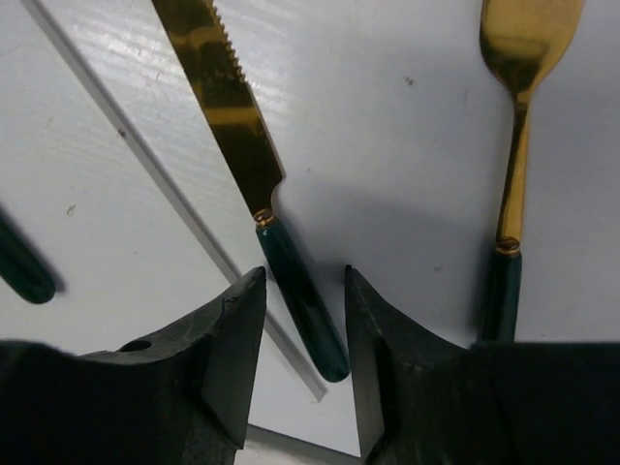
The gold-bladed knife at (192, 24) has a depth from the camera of 11 cm.
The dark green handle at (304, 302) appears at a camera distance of 15 cm.
